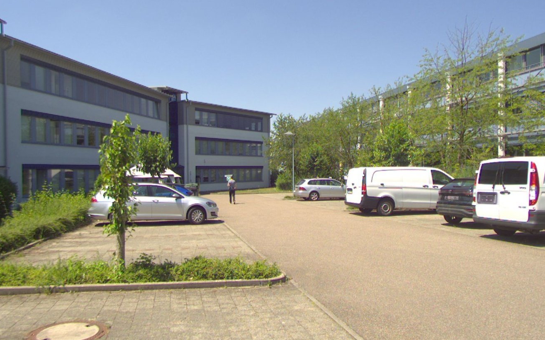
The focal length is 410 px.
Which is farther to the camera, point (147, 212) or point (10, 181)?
point (10, 181)

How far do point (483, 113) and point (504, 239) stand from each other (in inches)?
767

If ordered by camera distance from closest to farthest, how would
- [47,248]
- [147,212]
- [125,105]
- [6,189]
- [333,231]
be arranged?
[47,248] → [333,231] → [147,212] → [6,189] → [125,105]

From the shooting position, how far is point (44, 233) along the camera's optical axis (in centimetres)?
1051

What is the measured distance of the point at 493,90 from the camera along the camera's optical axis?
2732 cm

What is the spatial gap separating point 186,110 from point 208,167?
696 centimetres

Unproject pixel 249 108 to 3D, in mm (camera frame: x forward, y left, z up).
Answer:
(52187, 2974, 7519)

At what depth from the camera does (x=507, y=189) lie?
958 cm

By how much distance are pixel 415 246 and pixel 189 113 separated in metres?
39.0

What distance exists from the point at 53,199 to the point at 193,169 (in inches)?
1228

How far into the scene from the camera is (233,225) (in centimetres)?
1360

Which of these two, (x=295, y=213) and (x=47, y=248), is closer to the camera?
(x=47, y=248)

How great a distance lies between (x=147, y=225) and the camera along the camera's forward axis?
13817 millimetres

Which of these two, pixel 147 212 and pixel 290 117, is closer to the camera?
pixel 147 212

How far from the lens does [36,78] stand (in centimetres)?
2553

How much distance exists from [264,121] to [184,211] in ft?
139

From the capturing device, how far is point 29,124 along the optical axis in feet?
81.3

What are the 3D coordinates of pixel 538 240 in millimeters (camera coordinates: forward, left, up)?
(9409, -5837, -1508)

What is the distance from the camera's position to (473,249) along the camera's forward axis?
8556mm

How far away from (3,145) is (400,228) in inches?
866

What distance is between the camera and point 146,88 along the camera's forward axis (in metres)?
37.8

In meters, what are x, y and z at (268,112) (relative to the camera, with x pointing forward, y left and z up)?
(56.51, 0.56, 7.55)

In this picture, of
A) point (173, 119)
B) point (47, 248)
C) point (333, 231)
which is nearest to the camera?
point (47, 248)
